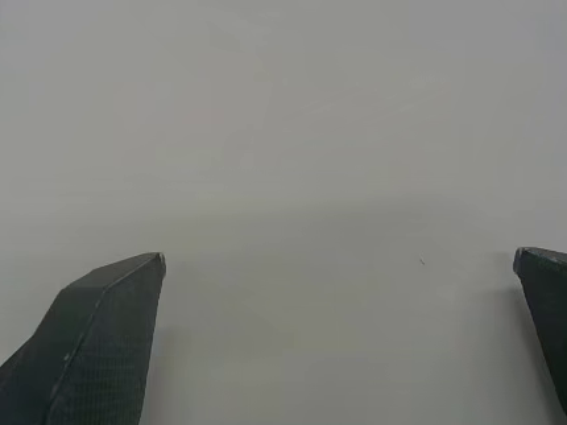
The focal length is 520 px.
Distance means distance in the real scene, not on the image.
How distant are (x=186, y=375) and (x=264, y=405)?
0.63 inches

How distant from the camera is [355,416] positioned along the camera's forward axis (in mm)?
93

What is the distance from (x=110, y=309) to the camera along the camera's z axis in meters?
0.07

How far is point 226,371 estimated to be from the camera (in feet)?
0.32

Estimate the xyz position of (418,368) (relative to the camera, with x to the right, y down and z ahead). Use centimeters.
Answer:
(2.6, 3.0, 9.8)

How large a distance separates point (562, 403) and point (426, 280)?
3.5cm

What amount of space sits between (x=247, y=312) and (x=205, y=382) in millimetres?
16

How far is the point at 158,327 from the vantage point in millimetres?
104

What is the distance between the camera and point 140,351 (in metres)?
0.08

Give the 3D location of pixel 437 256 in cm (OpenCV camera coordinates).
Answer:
(3.3, 1.0, 11.2)

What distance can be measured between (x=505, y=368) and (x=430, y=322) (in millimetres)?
16

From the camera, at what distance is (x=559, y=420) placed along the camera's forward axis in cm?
8.9

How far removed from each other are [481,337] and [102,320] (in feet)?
0.23

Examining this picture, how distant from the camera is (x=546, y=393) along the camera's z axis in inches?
3.64

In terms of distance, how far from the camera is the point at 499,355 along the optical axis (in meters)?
0.10

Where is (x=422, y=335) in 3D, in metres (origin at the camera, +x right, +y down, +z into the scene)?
(0.028, 0.024, 0.102)

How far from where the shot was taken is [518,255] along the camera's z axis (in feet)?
0.31
